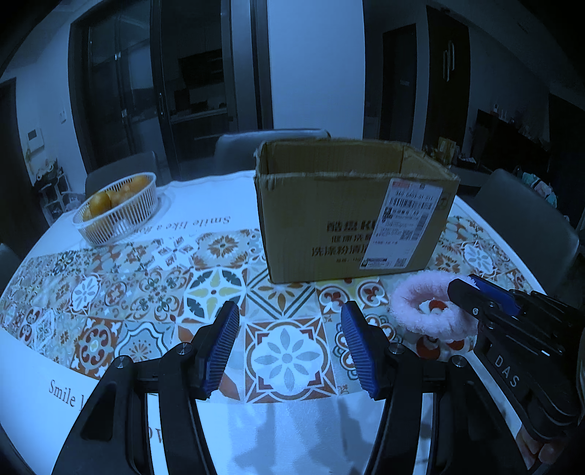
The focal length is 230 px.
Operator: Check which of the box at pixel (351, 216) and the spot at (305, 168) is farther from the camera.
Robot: The spot at (305, 168)
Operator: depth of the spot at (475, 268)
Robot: 0.289 m
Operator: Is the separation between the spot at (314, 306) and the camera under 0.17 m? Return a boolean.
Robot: False
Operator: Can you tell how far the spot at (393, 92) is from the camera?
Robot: 2.373 m
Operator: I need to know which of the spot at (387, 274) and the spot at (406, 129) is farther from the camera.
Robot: The spot at (406, 129)
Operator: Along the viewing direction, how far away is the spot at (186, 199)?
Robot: 0.509 m
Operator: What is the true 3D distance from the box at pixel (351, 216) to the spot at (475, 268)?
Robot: 0.273 m
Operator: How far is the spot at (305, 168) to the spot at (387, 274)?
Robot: 0.197 m
